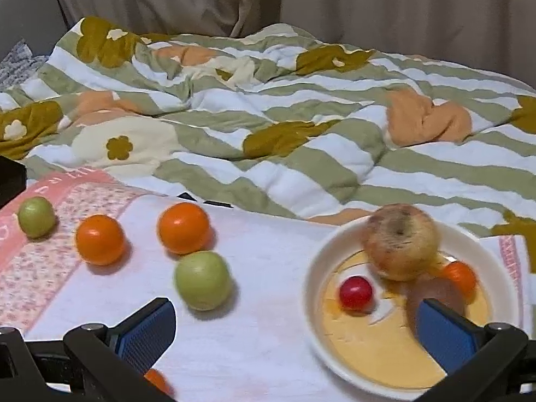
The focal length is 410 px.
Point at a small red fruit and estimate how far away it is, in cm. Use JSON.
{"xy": [355, 292], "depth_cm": 34.8}
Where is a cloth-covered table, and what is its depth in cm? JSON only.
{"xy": [265, 362], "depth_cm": 33.2}
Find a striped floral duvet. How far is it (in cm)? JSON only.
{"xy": [287, 116], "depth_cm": 97.8}
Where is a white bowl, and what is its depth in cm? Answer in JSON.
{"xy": [500, 275], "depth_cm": 34.6}
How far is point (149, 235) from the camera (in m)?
0.451
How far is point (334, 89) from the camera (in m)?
1.062
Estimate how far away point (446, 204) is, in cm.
69.5
